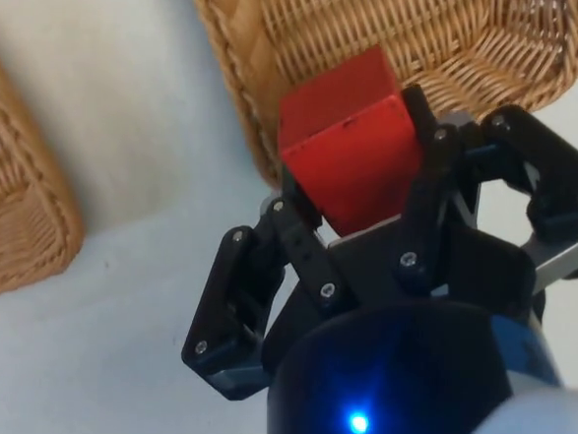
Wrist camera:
In the depth comparison of pixel (538, 102) and pixel (43, 425), the closer one is pixel (538, 102).
Looking through the camera, pixel (29, 196) is about 38.3 cm away.
Pixel (20, 414) is at a depth of 50.5 cm.
